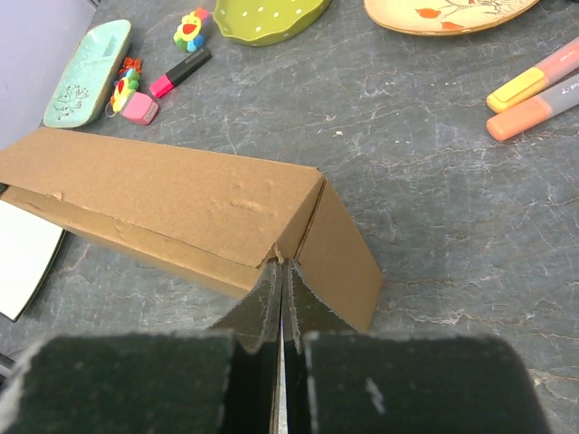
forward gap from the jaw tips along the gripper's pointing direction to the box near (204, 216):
2.4 centimeters.
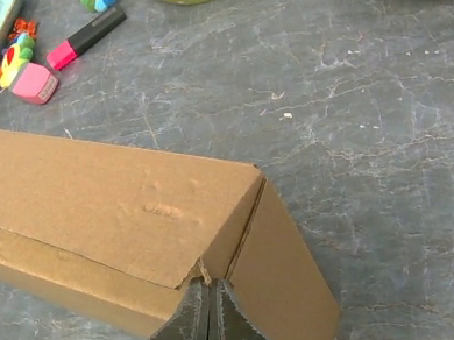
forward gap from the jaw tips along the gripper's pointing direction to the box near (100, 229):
2.1 centimeters.
